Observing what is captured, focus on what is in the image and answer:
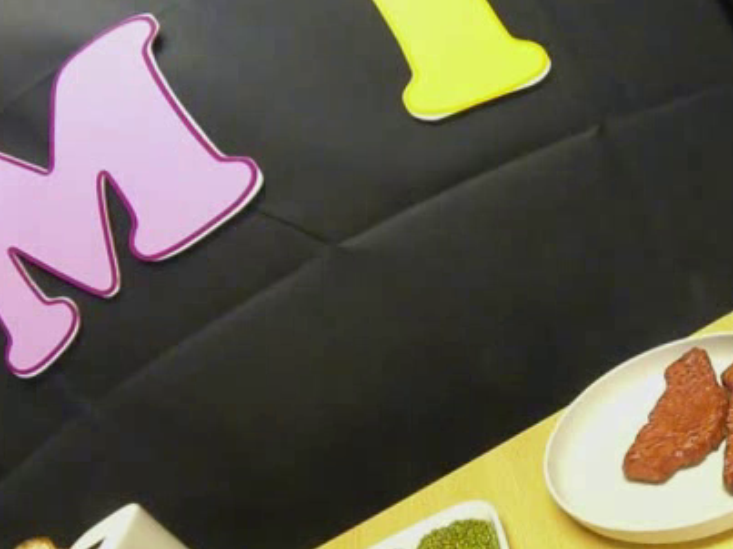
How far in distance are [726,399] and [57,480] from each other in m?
0.69

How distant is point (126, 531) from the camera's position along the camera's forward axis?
417mm

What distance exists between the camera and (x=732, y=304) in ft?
2.09

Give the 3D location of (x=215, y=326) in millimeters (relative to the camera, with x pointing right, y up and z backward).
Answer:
(-159, -53, -601)

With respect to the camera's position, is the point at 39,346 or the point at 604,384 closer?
the point at 604,384

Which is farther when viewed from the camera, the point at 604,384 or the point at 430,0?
the point at 430,0

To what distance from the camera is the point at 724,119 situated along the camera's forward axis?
0.61 m

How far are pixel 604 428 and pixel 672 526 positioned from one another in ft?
0.49

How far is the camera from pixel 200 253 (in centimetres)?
59.5

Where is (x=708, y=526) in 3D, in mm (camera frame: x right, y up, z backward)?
(177, -145, -239)

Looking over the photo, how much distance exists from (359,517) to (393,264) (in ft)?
1.08

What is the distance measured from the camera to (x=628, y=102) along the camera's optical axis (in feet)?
2.01

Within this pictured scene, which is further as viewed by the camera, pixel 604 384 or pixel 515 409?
pixel 515 409

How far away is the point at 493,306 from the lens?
626mm

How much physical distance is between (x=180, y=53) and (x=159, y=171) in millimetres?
153

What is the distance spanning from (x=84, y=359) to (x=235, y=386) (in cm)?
17.9

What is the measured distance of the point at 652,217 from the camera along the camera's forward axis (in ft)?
2.05

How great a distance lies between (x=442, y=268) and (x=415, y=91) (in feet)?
0.73

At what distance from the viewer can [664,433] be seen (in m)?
0.34

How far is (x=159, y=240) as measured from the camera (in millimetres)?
587

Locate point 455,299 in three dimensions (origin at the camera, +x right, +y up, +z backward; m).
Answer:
(0.095, -0.030, -0.623)
